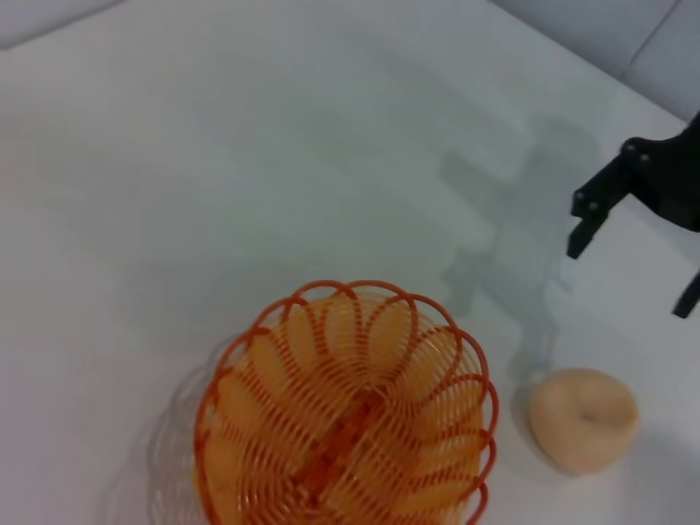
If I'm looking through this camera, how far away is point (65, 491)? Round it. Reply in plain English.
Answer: Maybe 29 cm.
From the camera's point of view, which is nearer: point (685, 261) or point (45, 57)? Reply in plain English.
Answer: It looks like point (45, 57) is nearer.
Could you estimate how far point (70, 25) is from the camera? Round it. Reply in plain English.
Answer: Its depth is about 49 cm.
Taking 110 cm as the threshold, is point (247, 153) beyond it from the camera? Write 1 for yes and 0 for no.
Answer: 0
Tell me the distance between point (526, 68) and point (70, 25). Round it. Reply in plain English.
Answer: approx 47 cm
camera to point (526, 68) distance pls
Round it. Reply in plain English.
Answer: Estimated at 74 cm.
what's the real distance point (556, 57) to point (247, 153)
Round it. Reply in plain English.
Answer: Straight line: 48 cm.
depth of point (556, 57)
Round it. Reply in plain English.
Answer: Point (556, 57) sits about 79 cm away.
